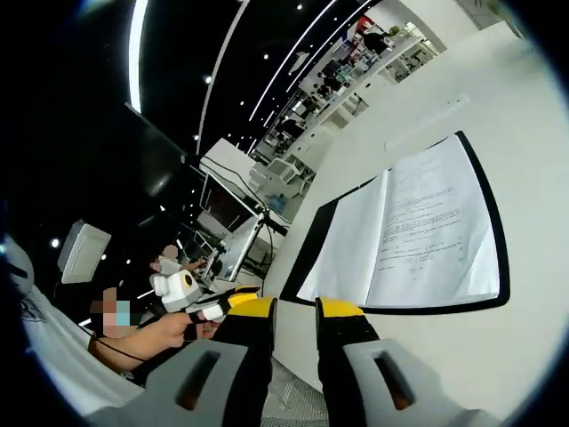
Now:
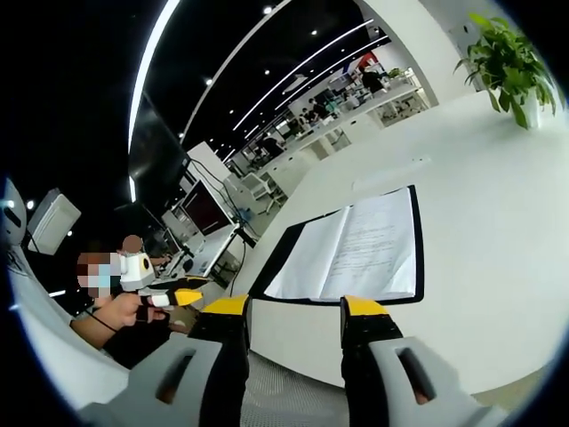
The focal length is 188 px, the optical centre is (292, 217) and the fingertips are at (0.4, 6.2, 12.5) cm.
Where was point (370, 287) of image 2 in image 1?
[437, 287]
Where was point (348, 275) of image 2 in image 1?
[403, 268]
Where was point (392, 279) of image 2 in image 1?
[469, 273]
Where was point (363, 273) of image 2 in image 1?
[423, 264]
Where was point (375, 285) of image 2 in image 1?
[444, 282]
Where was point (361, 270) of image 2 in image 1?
[420, 260]
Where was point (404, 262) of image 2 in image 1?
[481, 244]
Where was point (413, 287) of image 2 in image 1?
[497, 284]
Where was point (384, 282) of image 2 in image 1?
[457, 278]
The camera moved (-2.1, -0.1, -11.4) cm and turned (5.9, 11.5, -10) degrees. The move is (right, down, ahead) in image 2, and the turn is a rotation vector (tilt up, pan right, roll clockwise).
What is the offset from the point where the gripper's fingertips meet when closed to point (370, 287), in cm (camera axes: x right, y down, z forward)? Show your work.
In image 1: (437, 287)
Lens distortion: too large to triangulate
Depth ≈ 28.4 cm
Right of the camera ≈ 13.3 cm
Down from the camera ≈ 11.9 cm
Offset = (right, down, depth) - fingertips = (13.3, 11.9, 28.4) - (0.4, 6.2, 12.5) = (12.9, 5.7, 15.9) cm
Between the fingers? no
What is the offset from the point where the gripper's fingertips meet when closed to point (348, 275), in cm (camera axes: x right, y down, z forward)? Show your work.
In image 1: (403, 268)
Lens distortion: too large to triangulate
Depth ≈ 34.1 cm
Right of the camera ≈ 11.0 cm
Down from the camera ≈ 11.2 cm
Offset = (right, down, depth) - fingertips = (11.0, 11.2, 34.1) - (0.4, 6.2, 12.5) = (10.6, 5.0, 21.6) cm
Between the fingers? no
